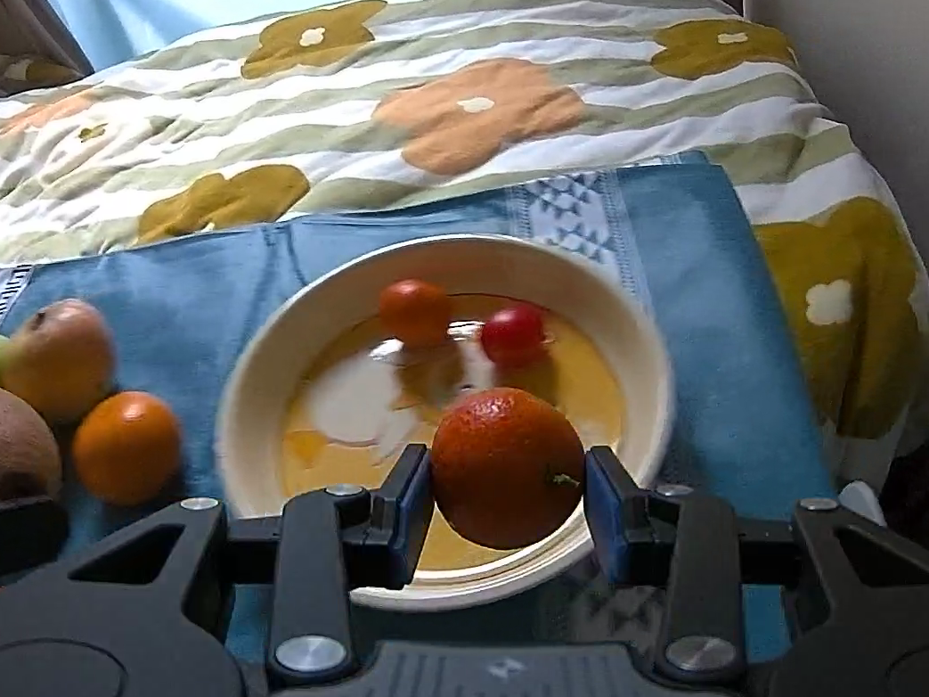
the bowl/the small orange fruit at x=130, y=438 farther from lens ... bowl
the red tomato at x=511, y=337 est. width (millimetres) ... 31
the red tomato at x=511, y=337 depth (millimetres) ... 313
